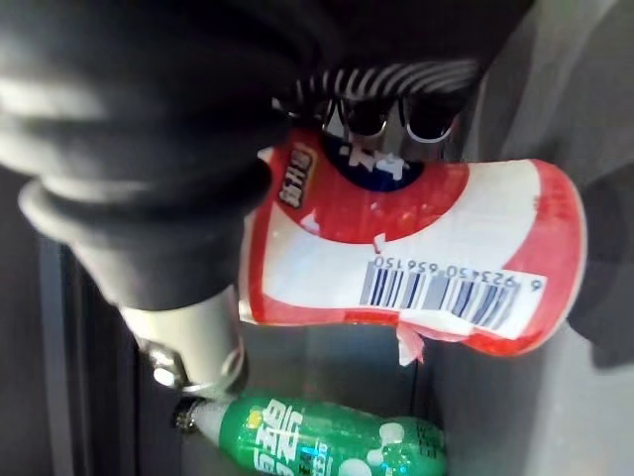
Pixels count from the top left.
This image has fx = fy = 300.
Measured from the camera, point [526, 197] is 8.0 centimetres away.
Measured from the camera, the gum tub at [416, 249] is 8.2 centimetres away.
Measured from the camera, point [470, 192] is 8.3 centimetres away.
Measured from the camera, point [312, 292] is 8.4 centimetres away.
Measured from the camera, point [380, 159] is 8.7 centimetres away.
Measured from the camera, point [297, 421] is 23.0 centimetres away.
